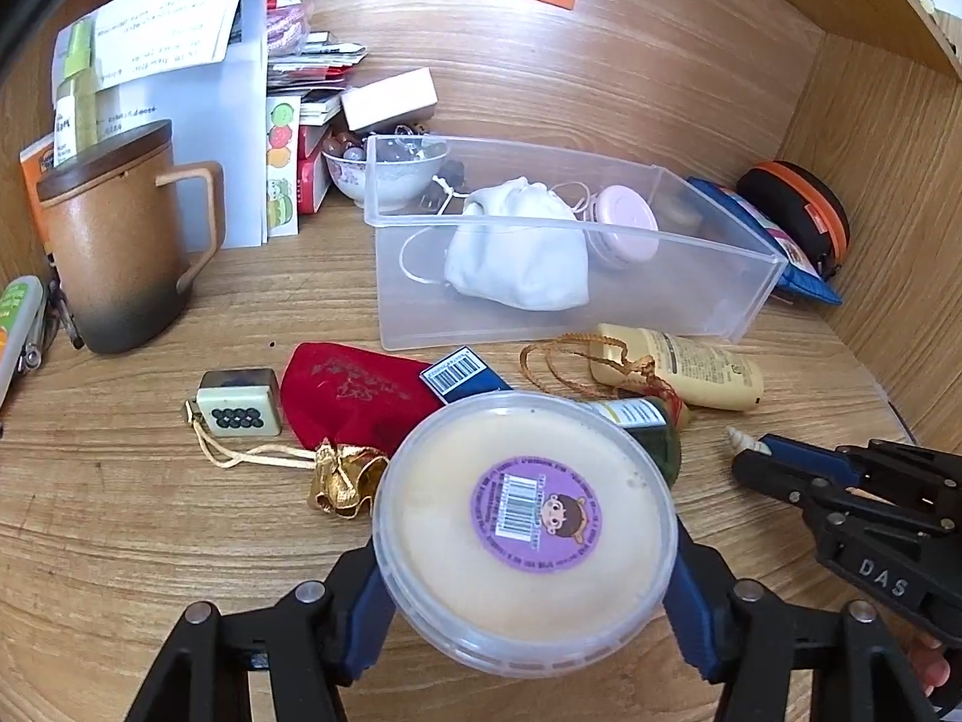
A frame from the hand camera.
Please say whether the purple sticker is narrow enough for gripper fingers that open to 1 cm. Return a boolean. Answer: False
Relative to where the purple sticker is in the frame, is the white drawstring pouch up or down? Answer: up
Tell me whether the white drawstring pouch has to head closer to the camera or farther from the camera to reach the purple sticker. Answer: closer
